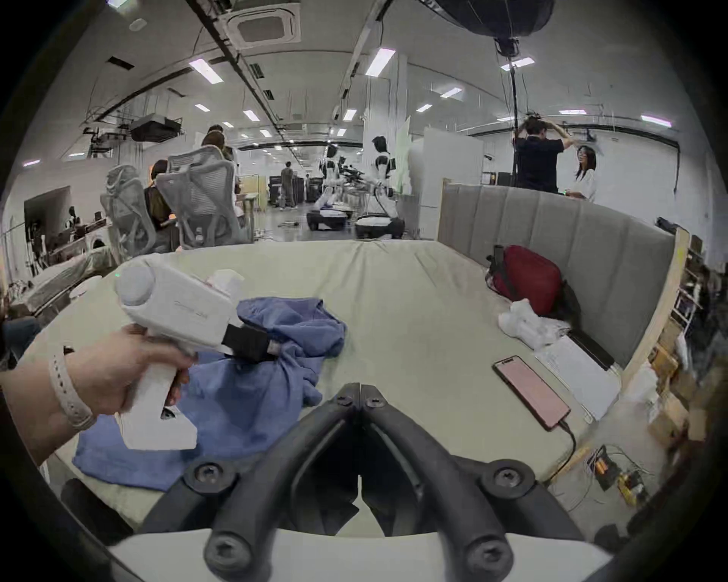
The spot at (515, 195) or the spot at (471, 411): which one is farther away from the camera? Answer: The spot at (515, 195).
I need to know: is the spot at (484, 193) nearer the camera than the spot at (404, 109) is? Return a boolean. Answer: True
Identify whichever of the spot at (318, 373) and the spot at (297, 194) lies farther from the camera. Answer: The spot at (297, 194).
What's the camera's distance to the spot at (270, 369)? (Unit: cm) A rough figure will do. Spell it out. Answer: Twenty-eight centimetres.
